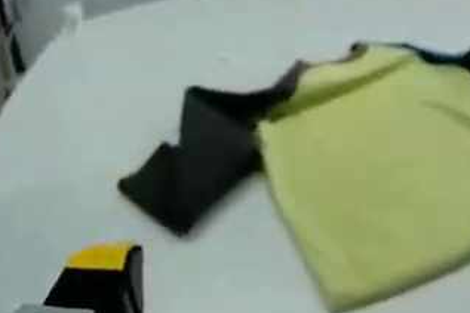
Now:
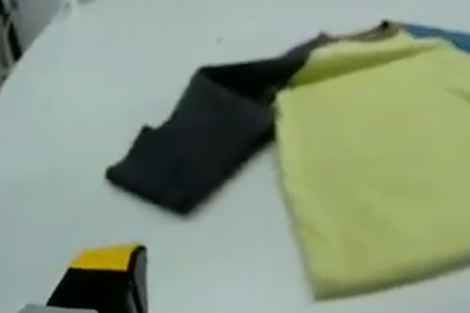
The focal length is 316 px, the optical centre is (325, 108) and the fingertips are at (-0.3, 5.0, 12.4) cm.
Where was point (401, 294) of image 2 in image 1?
[398, 302]
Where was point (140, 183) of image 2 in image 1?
[146, 198]
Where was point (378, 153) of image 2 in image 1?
[371, 169]
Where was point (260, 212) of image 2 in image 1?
[260, 230]
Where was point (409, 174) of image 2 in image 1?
[400, 186]
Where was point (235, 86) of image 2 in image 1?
[227, 109]
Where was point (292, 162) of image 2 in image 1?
[284, 186]
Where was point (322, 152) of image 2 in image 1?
[318, 170]
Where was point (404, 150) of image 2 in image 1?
[394, 164]
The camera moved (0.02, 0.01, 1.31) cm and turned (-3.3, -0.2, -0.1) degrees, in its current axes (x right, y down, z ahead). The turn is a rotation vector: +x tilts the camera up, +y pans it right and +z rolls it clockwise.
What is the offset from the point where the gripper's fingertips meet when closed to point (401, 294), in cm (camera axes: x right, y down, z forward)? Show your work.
Same point in image 1: (398, 302)
Lens distortion: too large to triangulate
Estimated depth ≈ 18.5 cm
Right of the camera ≈ 5.2 cm
Down from the camera ≈ 12.7 cm
From the fingertips = (right, down, depth) − fingertips = (5.2, 12.7, 18.5) − (-0.3, 5.0, 12.4) = (5.5, 7.7, 6.1) cm
If I closed now, would that point be between the fingertips? no
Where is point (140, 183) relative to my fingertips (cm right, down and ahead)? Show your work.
Same point in image 1: (146, 198)
Lens distortion: noticeable, but triangulation still works here
With the camera's turn undone = (146, 198) rotated by (3.3, 0.2, 0.1) degrees = (150, 178)
Disparity in x = 150 − 140 = 10 px
Pixels from centre = 150 − 325 = -175 px
Depth = (focal length × move right − pixels from centre × move ahead) ÷ disparity = (316 × 0.02 − (-175) × 1.31) ÷ 10 = (6.32 − (-229.25)) ÷ 10 = 235.57 ÷ 10 = 23.6 cm
Right of the camera ≈ -16.2 cm
Down from the camera ≈ 6.5 cm
From the fingertips = (right, down, depth) − fingertips = (-16.2, 6.5, 23.6) − (-0.3, 5.0, 12.4) = (-15.9, 1.5, 11.2) cm
If I closed now, would that point be between the fingertips? no
